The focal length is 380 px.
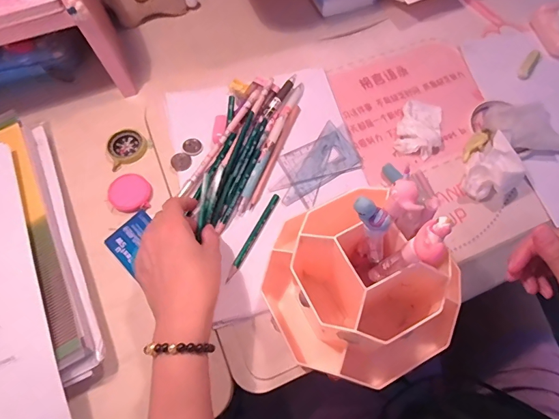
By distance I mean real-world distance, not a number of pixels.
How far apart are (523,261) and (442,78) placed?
0.301m

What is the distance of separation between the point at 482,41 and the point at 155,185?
49.5cm

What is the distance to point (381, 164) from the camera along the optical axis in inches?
18.05

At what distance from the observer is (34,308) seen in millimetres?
356

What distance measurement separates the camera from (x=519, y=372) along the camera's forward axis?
0.521m

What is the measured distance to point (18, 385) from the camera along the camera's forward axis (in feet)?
1.095

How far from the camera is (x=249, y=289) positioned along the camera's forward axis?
40.0cm

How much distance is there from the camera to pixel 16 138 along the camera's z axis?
1.456 ft

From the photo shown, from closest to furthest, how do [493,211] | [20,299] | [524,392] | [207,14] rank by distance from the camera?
[20,299] → [493,211] → [524,392] → [207,14]

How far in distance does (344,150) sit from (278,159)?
8.1 cm

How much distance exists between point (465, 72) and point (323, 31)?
0.208 m

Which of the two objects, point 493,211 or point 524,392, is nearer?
point 493,211

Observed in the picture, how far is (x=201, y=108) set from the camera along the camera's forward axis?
0.500m

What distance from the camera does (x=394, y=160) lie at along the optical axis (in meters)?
0.462

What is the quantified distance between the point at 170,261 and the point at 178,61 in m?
0.334

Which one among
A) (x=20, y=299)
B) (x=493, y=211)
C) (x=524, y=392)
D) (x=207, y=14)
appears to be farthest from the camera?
(x=207, y=14)

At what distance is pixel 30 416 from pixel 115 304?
112 mm

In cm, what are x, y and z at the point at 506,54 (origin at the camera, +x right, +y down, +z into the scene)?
(32.4, -22.1, 52.1)

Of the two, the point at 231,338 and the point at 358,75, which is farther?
the point at 358,75

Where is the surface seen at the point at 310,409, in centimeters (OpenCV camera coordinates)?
(4.5, 28.1, 52.8)

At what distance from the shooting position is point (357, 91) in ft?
1.664

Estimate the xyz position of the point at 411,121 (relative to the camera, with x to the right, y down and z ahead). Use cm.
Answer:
(16.6, -11.0, 46.6)

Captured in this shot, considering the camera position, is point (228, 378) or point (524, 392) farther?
point (524, 392)
